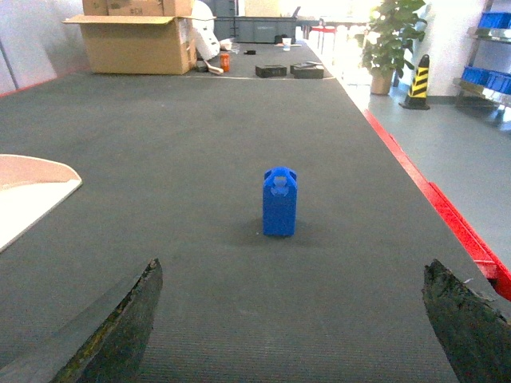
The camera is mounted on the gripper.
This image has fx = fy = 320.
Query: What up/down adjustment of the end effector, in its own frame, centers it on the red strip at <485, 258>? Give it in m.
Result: 0.217 m down
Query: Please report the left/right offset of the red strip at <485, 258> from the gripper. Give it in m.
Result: 0.289 m to the right
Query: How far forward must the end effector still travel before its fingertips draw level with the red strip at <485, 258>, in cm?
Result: 25.5 cm
